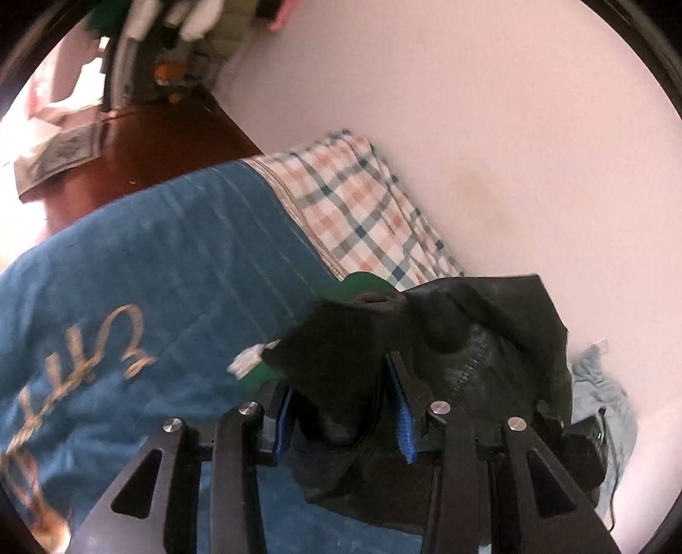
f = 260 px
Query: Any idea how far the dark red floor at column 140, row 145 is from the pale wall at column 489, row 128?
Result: 149.5 cm.
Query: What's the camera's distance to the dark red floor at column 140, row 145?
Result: 82.7 cm.
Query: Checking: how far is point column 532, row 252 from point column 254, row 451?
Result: 111.5 cm.
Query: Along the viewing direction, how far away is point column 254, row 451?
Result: 6.5 cm.
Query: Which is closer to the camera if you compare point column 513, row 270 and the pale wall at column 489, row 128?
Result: The pale wall at column 489, row 128.
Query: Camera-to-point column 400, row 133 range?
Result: 85.3 cm.
